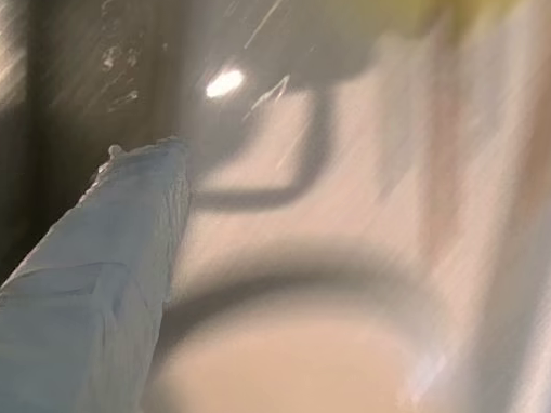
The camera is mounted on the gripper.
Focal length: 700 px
Estimate depth: the point at <224, 382>. I need it in millimeters.
Answer: I'd say 292 millimetres.
which one closer to camera, the point at <345, 347> or the point at <217, 144>?
Answer: The closer one is the point at <217, 144>.
From the point at <217, 144>, how far is the point at <299, 243>? I need it in millimeters.
Answer: I'd say 54 millimetres.
